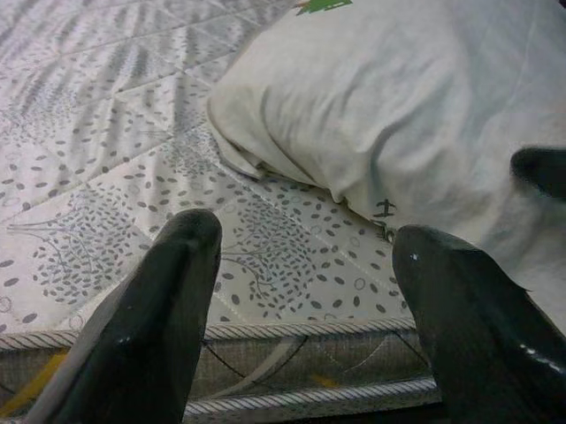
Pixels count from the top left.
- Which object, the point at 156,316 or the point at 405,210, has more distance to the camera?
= point at 405,210
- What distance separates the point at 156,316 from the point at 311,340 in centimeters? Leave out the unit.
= 21.0
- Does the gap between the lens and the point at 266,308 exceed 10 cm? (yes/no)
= Yes.
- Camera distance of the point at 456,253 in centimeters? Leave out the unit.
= 7.6
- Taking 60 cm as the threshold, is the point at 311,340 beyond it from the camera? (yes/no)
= No.
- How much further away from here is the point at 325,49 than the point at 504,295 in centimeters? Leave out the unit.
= 20.6
